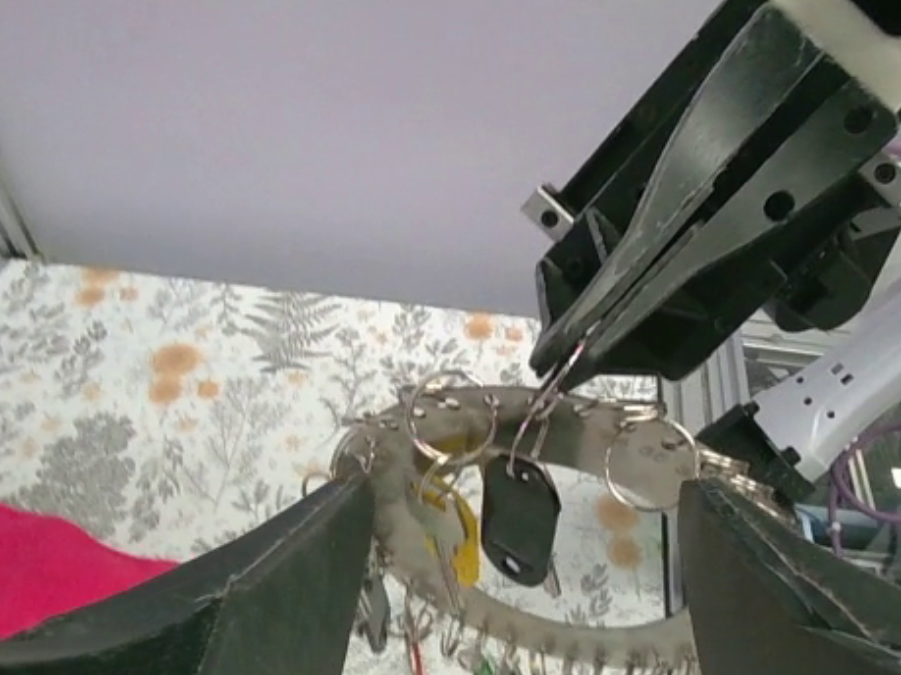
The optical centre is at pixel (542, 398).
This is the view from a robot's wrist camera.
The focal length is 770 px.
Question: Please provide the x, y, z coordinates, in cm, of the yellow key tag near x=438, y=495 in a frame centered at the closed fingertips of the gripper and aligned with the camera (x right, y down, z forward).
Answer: (-2.0, 0.4, 2.8)

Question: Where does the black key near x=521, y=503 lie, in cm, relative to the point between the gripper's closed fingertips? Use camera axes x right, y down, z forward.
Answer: (-0.1, 0.7, 3.3)

